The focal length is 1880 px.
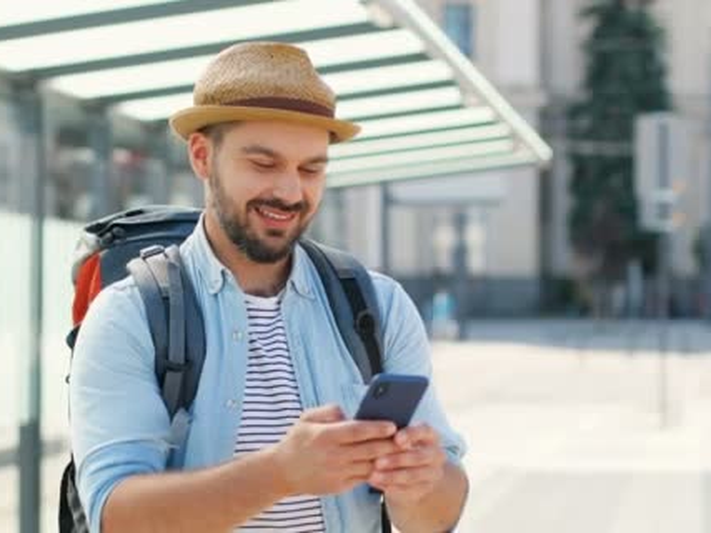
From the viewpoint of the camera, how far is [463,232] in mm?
40149

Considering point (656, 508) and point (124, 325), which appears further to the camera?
point (656, 508)

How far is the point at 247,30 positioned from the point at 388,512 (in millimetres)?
4050

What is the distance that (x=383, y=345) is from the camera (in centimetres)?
289

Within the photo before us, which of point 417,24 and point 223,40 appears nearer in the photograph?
point 417,24

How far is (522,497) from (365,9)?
6.38m

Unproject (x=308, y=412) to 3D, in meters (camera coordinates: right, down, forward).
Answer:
(-0.06, 0.18, 2.37)

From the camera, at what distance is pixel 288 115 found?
8.68ft

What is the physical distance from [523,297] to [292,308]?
56.5 m

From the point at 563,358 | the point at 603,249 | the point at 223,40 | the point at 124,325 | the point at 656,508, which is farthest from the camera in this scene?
the point at 603,249

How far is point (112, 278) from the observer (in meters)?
3.09

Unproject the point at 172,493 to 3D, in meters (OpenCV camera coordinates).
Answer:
(-0.24, 0.30, 2.48)

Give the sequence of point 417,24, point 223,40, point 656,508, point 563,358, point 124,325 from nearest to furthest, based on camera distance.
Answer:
point 124,325, point 417,24, point 223,40, point 656,508, point 563,358

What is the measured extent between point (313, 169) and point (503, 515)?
812cm

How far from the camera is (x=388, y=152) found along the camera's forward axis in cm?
947

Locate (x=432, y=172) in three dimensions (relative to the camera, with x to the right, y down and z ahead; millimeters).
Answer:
(415, -511, 10212)

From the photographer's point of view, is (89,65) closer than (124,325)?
No

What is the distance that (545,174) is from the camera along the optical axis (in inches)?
2464

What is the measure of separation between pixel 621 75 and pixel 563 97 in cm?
323

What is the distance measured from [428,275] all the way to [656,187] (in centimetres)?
3894

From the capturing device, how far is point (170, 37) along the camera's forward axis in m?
6.53

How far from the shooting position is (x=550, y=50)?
61.9 meters

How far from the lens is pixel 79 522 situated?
2.89 metres
